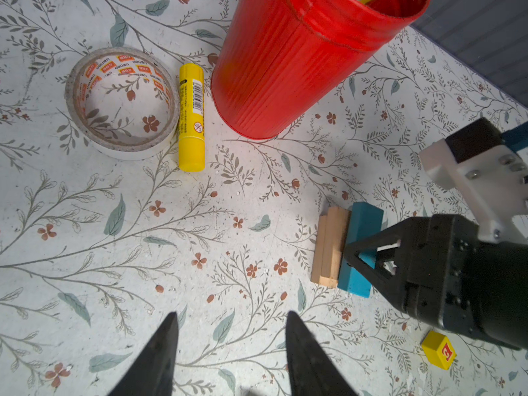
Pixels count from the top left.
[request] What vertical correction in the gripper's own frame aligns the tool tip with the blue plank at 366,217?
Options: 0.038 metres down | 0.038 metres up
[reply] 0.038 metres down
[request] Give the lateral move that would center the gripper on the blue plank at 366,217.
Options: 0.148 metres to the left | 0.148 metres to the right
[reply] 0.148 metres to the right
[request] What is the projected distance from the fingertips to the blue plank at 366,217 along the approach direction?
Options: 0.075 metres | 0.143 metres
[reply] 0.143 metres
